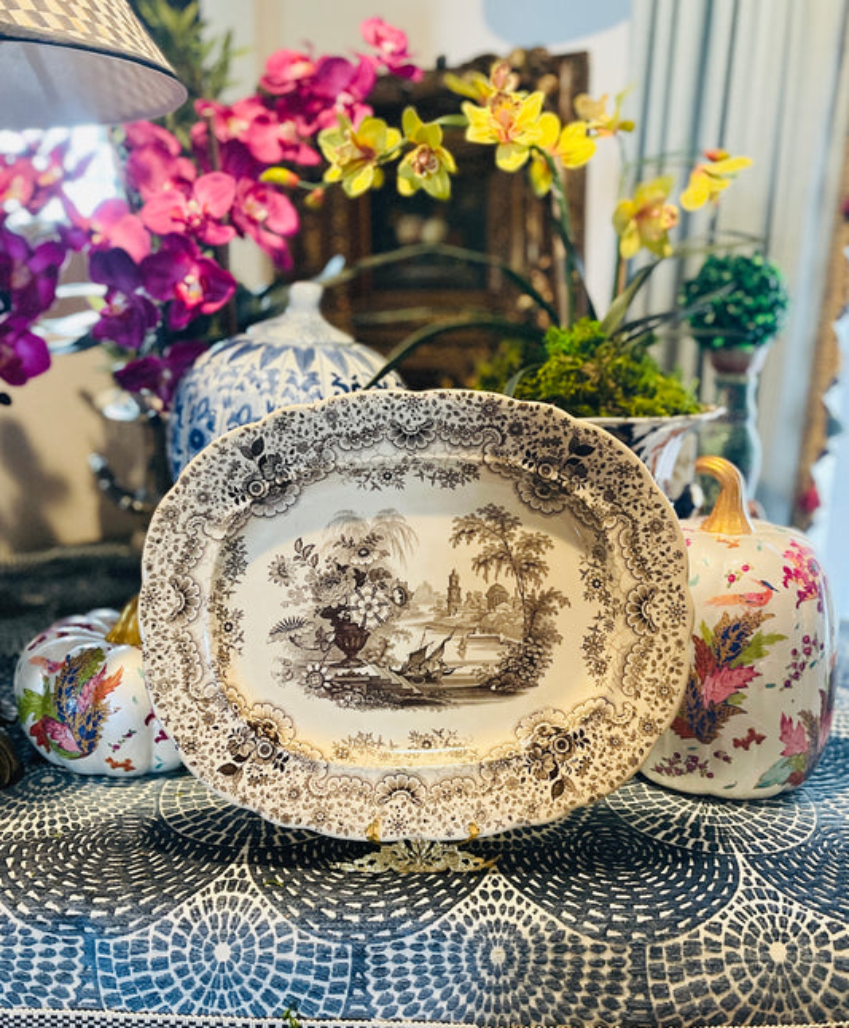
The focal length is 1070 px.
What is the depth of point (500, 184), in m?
1.455
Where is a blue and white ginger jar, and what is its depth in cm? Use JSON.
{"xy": [266, 375], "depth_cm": 97.9}
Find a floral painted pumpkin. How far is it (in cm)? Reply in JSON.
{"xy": [751, 655], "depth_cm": 84.2}
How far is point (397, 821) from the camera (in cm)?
79.4
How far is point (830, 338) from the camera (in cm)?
134.3
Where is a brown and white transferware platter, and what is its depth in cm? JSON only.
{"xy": [413, 616], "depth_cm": 84.4}
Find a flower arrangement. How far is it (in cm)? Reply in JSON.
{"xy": [547, 156], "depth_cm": 98.3}
